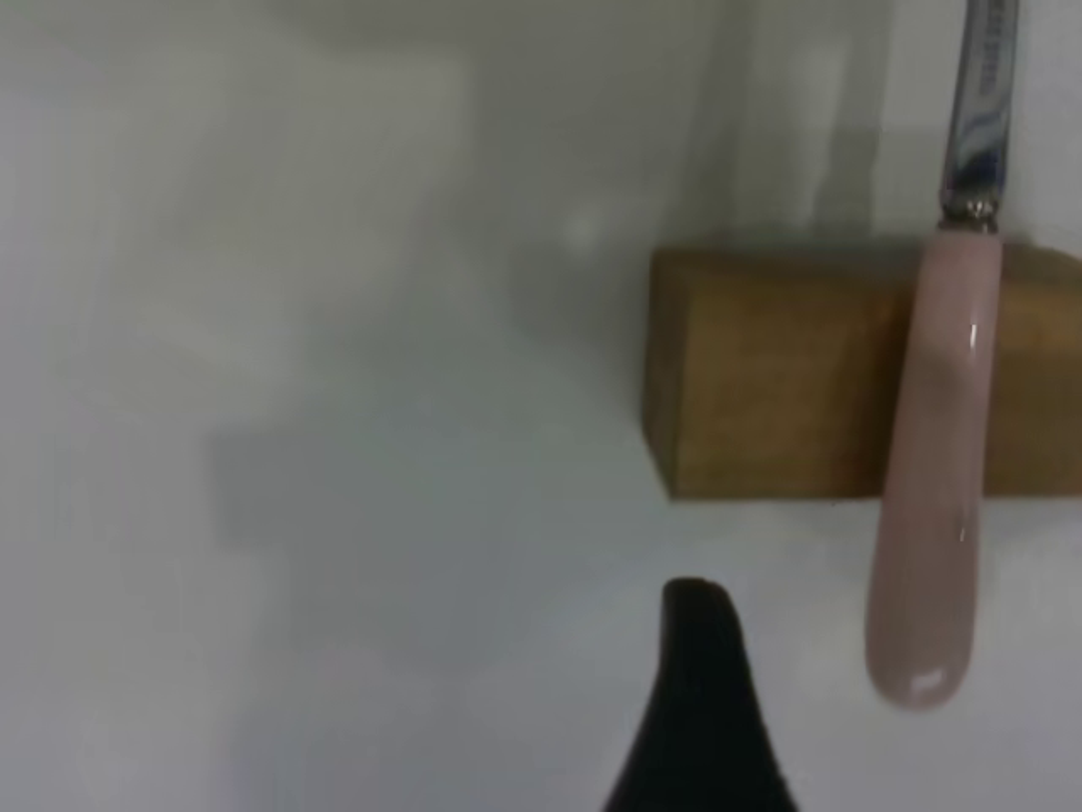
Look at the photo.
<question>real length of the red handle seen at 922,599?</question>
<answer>6.1cm</answer>
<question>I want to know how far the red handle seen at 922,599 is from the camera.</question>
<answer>13.2cm</answer>
